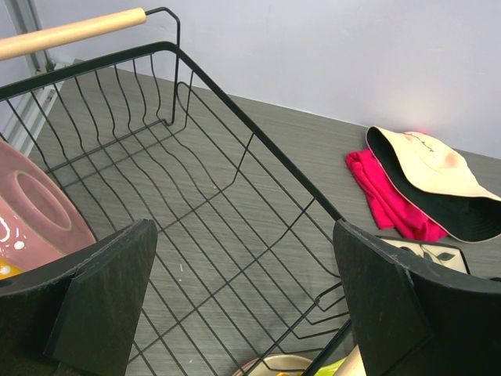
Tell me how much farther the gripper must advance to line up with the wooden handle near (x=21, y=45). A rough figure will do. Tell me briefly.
The wooden handle near (x=21, y=45): 236 millimetres.
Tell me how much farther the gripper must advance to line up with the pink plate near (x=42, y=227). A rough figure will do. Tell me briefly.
The pink plate near (x=42, y=227): 71 millimetres.
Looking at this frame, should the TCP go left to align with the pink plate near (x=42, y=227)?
yes
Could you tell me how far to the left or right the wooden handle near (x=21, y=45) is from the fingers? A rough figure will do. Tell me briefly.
Something like 232 millimetres to the left.
